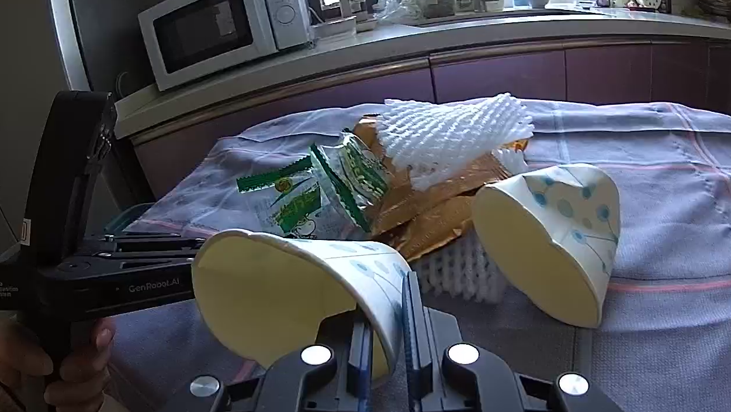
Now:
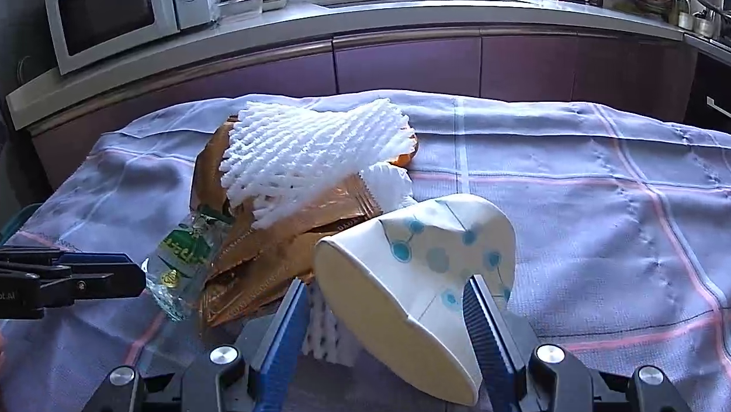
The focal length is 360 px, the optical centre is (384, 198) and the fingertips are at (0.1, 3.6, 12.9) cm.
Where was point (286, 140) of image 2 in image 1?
[434, 123]
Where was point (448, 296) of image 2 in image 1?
[576, 234]
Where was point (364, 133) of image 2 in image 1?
[495, 119]
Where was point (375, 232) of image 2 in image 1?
[520, 183]
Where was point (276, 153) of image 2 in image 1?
[428, 132]
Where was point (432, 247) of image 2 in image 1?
[560, 199]
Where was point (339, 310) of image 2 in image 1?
[491, 249]
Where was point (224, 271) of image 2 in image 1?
[386, 231]
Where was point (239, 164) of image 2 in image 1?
[399, 139]
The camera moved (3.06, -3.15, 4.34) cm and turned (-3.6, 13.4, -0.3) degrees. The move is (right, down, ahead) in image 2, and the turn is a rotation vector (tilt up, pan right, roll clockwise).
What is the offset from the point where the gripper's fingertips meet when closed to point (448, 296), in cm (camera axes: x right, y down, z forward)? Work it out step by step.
Same point in image 1: (576, 234)
Lens distortion: significant, but it mostly cancels in the depth
Without the rotation = (576, 234) rotated by (3.6, -13.4, 0.3) degrees = (478, 210)
Parallax in y = 210 - 296 = -86 px
Pixels from centre = 210 - 198 = 12 px
Depth = (focal length × move down - pixels from centre × move ahead) / parallax = (360 × (-3.15) - 12 × 4.34) / (-86) = (-1134 - 52.08) / (-86) = -1186.08 / (-86) = 13.8 cm
Right of the camera ≈ 2.5 cm
Down from the camera ≈ 3.9 cm
Offset = (right, down, depth) - fingertips = (2.5, 3.9, 13.8) - (0.1, 3.6, 12.9) = (2.4, 0.3, 0.9) cm
Would closing now pinch that exact spot? maybe
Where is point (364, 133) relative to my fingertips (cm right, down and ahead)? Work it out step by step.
Same point in image 1: (495, 119)
Lens distortion: too large to triangulate
Estimated depth ≈ 18.7 cm
Right of the camera = (x - centre x) × depth / focal length = (364 - 384) × 18.7 / 360 = -1.0 cm
Down from the camera = (y - centre y) × depth / focal length = (133 - 198) × 18.7 / 360 = -3.4 cm
Offset = (right, down, depth) - fingertips = (-1.0, -3.4, 18.7) - (0.1, 3.6, 12.9) = (-1.1, -7.0, 5.8) cm
Would closing now pinch that exact spot? no
